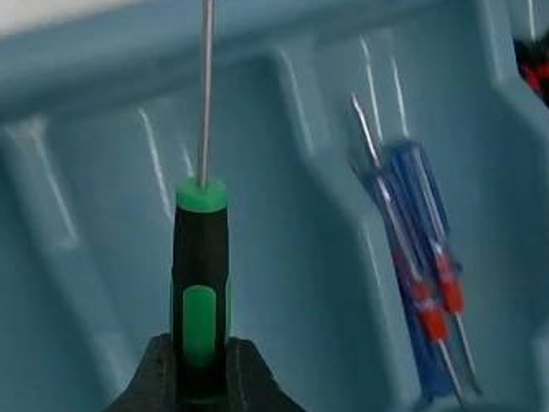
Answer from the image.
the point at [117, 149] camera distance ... 28.8 cm
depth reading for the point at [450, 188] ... 36.9 cm
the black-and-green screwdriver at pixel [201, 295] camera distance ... 12.9 cm
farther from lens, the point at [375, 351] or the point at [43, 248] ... The point at [375, 351]
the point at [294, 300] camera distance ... 32.3 cm
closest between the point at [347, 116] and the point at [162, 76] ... The point at [162, 76]
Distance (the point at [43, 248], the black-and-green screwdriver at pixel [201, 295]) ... 12.7 cm
